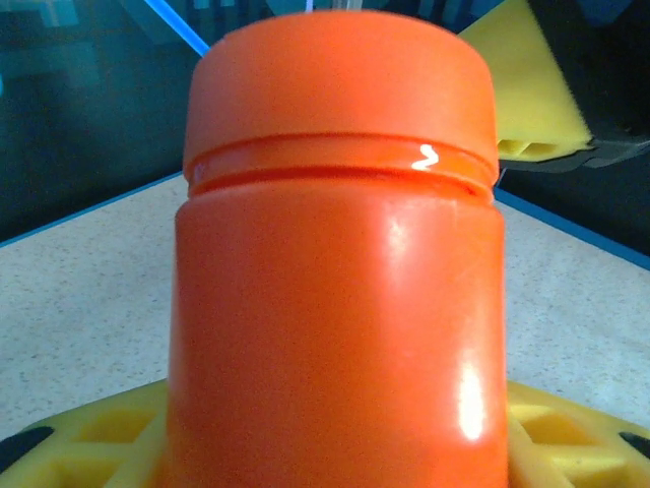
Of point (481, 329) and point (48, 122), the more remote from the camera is point (48, 122).
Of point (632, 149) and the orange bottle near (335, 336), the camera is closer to the orange bottle near (335, 336).
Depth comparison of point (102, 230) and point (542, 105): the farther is point (102, 230).
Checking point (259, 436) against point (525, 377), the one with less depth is point (259, 436).
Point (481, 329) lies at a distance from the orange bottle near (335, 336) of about 2.2 cm.
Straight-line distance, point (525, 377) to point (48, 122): 58.7 cm.
